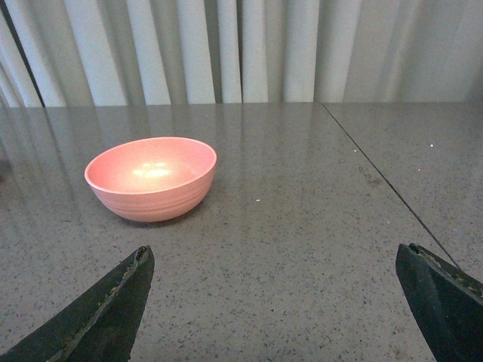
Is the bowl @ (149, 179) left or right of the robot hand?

For the bowl @ (149, 179), it's left.

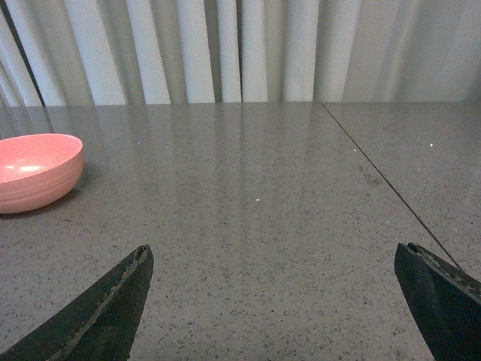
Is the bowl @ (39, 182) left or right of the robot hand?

For the bowl @ (39, 182), it's left.

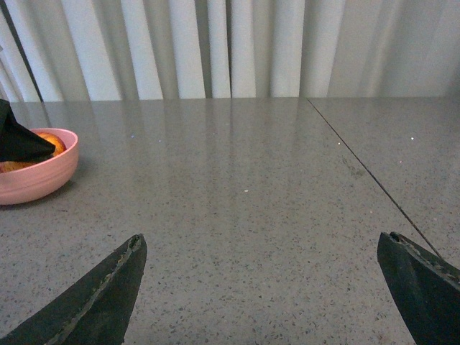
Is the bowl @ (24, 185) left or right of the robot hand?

For the bowl @ (24, 185), it's left.

